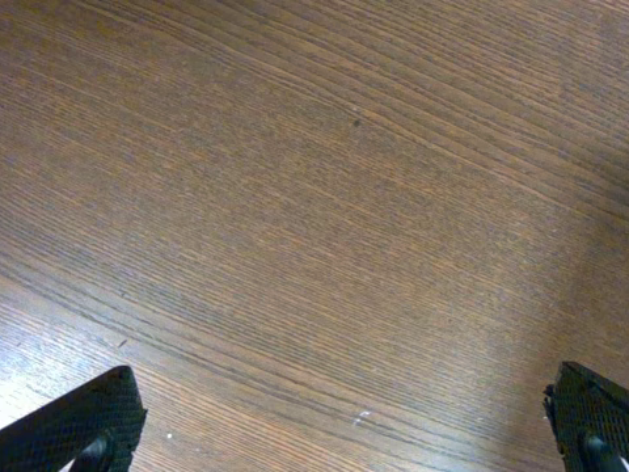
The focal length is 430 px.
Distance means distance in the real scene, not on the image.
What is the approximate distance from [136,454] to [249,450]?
67mm

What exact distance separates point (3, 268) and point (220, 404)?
149 millimetres

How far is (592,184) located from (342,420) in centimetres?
18.8

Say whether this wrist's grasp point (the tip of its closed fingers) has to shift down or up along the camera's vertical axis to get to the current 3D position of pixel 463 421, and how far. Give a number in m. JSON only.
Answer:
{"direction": "down", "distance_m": 0.069}

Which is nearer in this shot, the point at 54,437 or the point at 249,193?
the point at 54,437

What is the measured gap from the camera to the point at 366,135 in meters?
0.230

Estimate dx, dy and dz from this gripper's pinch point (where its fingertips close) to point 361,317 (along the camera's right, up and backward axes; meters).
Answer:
(0.019, -0.011, -0.139)

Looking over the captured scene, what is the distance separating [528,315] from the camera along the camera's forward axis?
0.222m

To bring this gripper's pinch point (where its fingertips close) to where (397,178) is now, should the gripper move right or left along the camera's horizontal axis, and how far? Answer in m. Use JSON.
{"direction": "right", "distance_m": 0.038}

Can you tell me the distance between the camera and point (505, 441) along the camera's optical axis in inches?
8.89

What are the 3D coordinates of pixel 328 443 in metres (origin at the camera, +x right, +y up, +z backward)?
(0.008, -0.117, -0.239)

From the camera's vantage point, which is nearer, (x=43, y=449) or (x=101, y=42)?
(x=43, y=449)

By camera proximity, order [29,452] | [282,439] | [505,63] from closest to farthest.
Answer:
[29,452] < [505,63] < [282,439]

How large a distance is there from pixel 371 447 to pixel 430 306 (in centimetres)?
8.7

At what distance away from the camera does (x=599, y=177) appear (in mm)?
215

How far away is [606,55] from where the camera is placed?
0.212 metres

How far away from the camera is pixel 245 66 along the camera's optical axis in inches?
9.34

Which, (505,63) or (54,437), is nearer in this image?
(54,437)

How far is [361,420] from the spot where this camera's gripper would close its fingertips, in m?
0.158

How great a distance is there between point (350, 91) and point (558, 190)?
12.5 centimetres

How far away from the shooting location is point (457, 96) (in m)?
0.223

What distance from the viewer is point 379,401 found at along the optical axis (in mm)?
234

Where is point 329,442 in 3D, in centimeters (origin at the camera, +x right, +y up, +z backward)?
(0.9, -11.6, -23.9)

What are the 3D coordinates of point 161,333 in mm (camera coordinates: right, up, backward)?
(-86, -56, -249)

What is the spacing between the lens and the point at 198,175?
24.3cm

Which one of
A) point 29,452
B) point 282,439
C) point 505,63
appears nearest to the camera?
point 29,452

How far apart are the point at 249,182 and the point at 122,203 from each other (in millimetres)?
74
